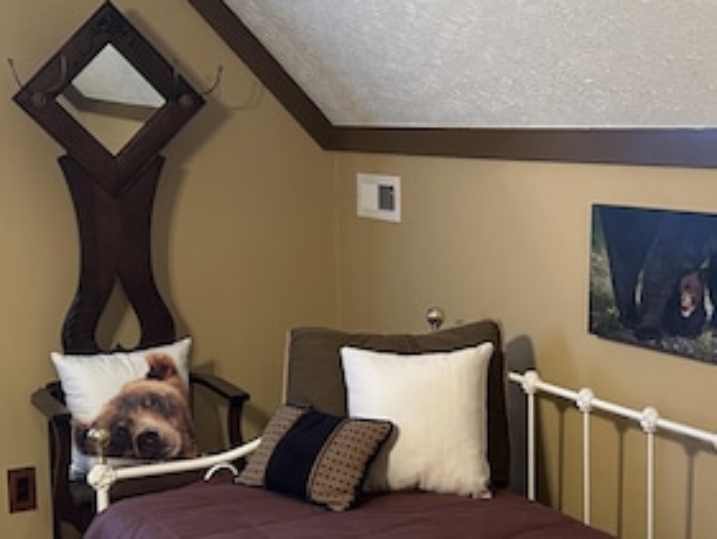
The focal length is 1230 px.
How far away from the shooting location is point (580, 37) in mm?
2660

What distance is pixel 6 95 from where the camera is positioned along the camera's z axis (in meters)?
3.71

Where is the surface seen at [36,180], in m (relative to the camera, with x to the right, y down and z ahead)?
(-0.95, -0.26, 3.76)

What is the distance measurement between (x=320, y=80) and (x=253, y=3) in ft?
1.01

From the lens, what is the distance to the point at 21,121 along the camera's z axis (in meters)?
3.73

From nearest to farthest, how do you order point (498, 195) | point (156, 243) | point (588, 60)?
1. point (588, 60)
2. point (498, 195)
3. point (156, 243)

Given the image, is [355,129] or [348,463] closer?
[348,463]

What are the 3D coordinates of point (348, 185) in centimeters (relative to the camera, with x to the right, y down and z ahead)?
(-3, -28, 412)

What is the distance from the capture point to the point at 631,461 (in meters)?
2.91

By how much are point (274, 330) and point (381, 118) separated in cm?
83

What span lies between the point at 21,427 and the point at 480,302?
147 centimetres

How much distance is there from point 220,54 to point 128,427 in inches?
49.1

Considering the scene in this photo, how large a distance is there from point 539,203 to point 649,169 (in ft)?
1.46

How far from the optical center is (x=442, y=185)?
141 inches

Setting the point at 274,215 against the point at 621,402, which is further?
the point at 274,215

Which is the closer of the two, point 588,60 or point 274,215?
point 588,60

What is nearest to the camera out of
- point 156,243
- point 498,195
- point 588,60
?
point 588,60

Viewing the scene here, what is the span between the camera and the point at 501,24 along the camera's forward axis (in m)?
2.85

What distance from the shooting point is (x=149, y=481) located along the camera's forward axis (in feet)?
11.2

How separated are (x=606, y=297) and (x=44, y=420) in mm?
1854

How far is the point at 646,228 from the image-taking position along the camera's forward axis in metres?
2.75

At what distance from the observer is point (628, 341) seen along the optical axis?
9.32ft

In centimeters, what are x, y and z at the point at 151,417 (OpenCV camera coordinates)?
(-58, 42, 349)
